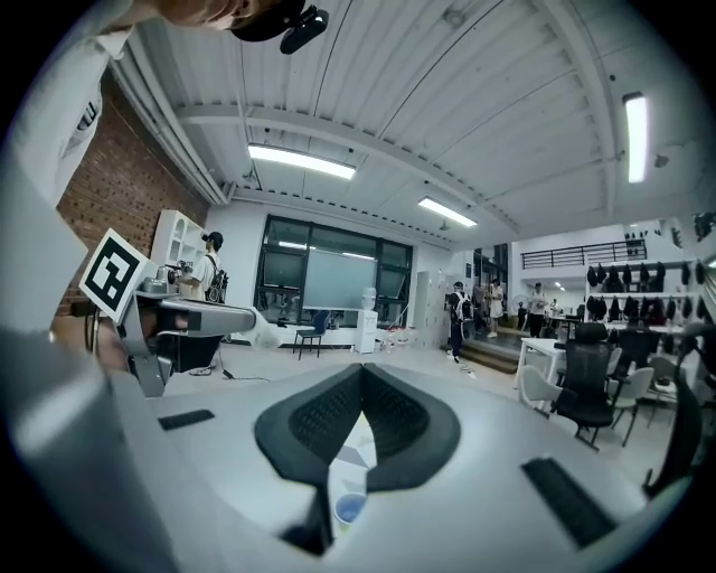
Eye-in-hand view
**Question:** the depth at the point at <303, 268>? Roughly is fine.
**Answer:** About 339 cm.

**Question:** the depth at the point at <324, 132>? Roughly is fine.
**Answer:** About 130 cm.

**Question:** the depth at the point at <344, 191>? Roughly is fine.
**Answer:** About 273 cm.

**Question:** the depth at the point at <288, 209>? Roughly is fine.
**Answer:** About 300 cm.

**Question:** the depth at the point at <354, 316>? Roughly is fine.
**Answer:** About 385 cm.

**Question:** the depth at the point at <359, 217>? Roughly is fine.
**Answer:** About 346 cm.

